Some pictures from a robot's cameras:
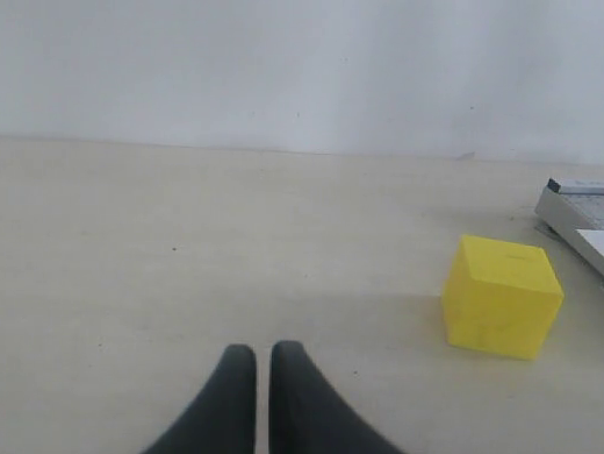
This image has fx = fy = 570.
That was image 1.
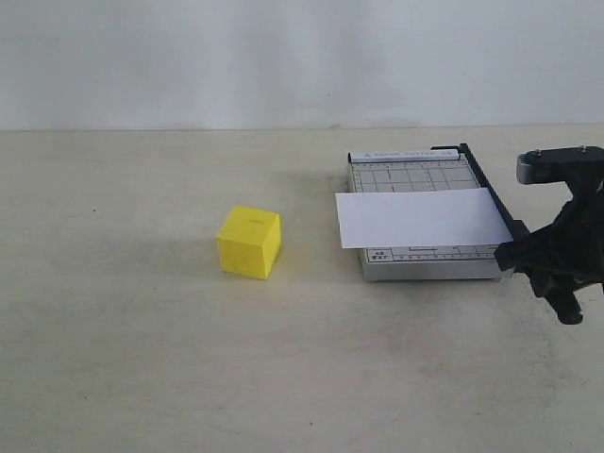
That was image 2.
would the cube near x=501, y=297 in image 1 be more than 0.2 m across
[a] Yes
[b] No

[b]

